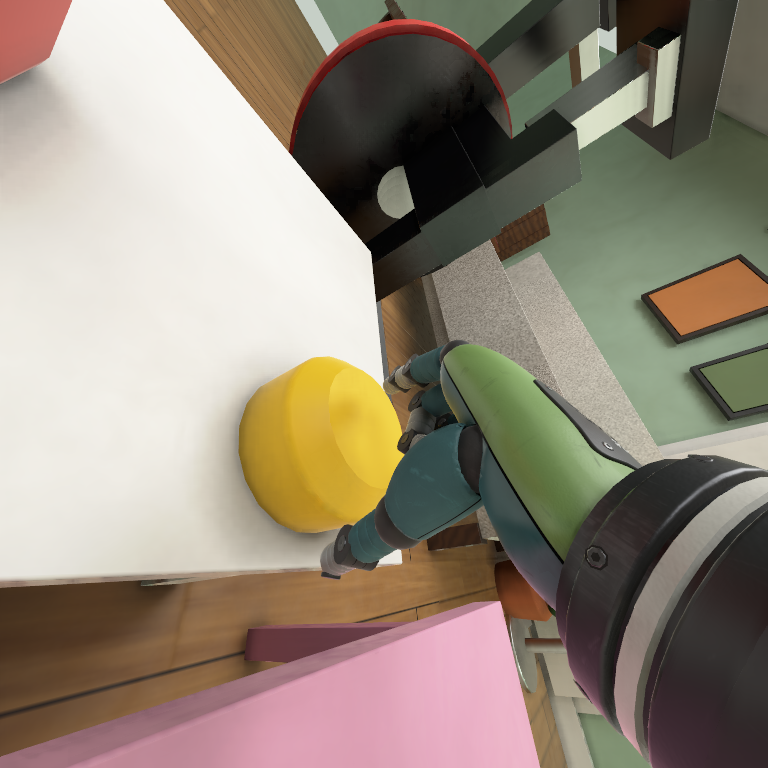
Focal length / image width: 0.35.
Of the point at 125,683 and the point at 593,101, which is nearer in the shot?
the point at 125,683

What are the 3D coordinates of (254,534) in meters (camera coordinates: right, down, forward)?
(-0.087, 0.101, 0.202)

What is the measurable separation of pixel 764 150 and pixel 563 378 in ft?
7.744

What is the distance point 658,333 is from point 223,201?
278.6cm

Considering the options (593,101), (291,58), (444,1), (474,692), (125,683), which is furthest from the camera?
(444,1)

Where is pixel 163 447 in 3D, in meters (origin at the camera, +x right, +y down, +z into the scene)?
(-0.129, 0.037, 0.176)

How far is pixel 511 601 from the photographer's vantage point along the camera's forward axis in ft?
5.162

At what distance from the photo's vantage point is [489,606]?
1.228 feet

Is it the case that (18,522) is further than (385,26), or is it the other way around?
(385,26)

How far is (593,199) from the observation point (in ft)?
9.426

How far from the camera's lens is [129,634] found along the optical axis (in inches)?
16.92

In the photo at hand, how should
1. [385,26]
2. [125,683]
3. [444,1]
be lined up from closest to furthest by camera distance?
[125,683], [385,26], [444,1]

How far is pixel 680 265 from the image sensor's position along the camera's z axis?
222.4 cm

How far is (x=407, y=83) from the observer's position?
2.185 ft

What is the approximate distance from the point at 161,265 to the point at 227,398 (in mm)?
107

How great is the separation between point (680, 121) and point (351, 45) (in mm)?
648

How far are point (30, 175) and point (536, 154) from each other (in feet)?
2.194

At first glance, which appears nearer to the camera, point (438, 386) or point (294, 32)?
point (438, 386)

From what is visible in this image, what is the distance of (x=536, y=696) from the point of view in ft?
5.070

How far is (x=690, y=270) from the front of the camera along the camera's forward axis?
2174mm

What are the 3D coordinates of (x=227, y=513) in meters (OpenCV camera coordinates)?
(-0.100, 0.083, 0.192)

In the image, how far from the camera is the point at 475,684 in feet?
0.931

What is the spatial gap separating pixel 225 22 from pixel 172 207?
6.701ft
